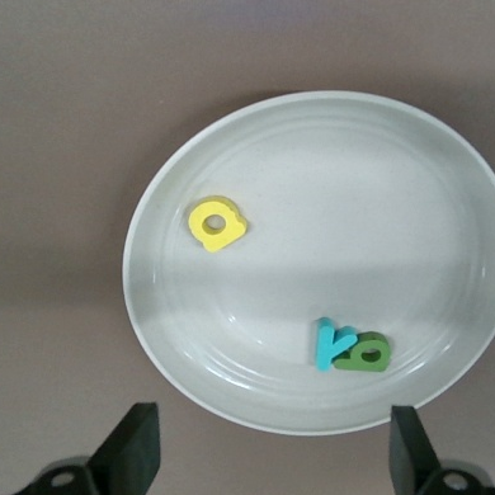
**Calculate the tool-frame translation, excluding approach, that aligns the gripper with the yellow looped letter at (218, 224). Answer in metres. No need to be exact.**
Left by 0.03 metres, up by 0.06 metres

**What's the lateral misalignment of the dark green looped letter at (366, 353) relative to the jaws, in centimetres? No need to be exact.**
Right by 5 centimetres

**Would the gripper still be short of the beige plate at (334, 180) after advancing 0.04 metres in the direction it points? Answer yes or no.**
Yes

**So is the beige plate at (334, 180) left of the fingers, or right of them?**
Right

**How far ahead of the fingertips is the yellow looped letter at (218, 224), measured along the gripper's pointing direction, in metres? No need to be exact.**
Approximately 0.09 metres

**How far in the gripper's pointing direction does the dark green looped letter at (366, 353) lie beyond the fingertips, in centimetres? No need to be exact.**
Approximately 13 centimetres

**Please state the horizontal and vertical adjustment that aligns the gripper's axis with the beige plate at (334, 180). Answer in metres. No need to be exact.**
Right by 0.02 metres, up by 0.08 metres

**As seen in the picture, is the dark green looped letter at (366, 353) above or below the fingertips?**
Above

